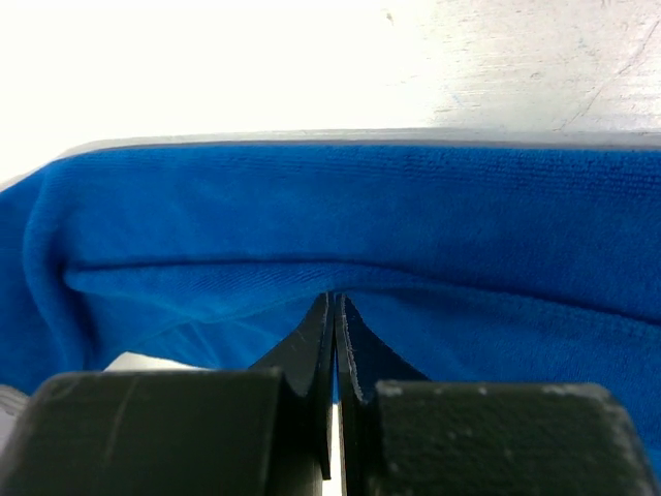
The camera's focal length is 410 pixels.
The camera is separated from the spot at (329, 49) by 11.8 cm.
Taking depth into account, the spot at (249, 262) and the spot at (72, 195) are 9.8 cm apart.
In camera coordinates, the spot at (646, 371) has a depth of 12.6 cm.
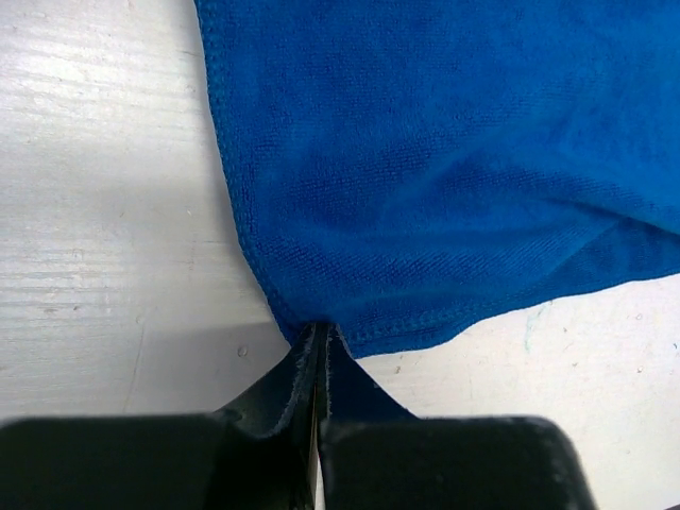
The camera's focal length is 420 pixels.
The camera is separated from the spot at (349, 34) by 13.1 cm.
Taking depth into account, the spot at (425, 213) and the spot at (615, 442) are 20.7 cm apart.
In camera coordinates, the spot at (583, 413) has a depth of 22.9 cm.
